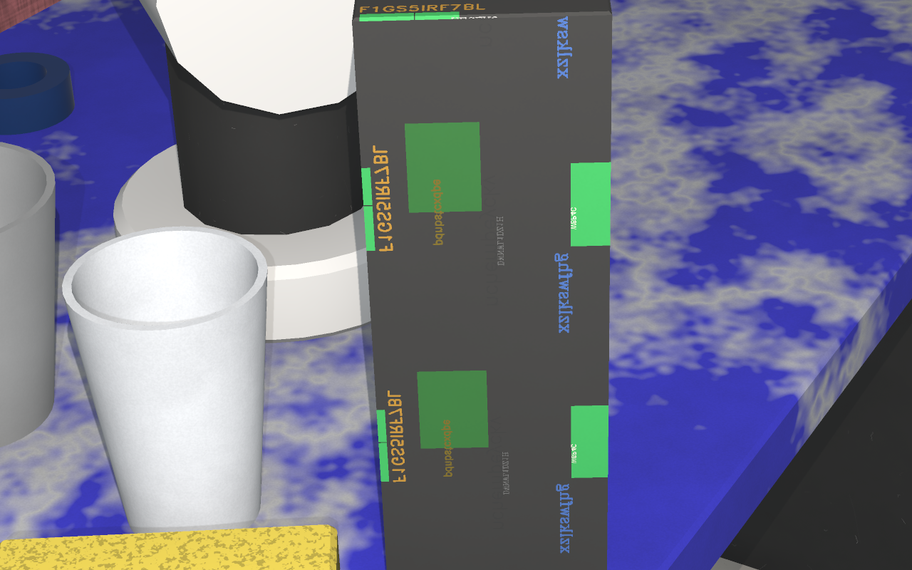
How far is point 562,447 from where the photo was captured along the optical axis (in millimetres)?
610

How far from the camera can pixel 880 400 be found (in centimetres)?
162.1

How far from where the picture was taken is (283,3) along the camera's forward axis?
71.9cm

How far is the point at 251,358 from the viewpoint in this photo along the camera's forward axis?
64.3 cm

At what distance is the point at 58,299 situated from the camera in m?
0.817

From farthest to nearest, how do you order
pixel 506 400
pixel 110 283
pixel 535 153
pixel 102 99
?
pixel 102 99 → pixel 110 283 → pixel 506 400 → pixel 535 153

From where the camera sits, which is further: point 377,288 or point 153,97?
point 153,97

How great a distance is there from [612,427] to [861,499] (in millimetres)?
1003

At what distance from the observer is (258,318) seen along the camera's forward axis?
640 mm

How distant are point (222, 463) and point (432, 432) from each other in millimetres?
85

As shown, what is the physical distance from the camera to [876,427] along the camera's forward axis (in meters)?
1.635

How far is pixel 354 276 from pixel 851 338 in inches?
7.80

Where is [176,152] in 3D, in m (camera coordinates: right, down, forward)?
(-0.120, -0.057, 0.851)

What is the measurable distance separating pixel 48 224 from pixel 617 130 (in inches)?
12.79

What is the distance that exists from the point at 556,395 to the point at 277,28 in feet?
0.658

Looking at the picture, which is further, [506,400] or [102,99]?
[102,99]

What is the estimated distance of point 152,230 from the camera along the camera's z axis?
670mm

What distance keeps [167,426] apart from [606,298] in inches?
6.06

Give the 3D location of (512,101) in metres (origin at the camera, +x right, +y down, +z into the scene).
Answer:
(0.016, -0.051, 0.550)

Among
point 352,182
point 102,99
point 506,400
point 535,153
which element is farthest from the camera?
point 102,99

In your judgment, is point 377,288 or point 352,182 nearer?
point 377,288

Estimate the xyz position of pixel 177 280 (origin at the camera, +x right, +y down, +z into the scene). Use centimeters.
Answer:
(-9.5, -0.2, 67.7)

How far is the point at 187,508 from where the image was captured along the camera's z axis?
660 mm
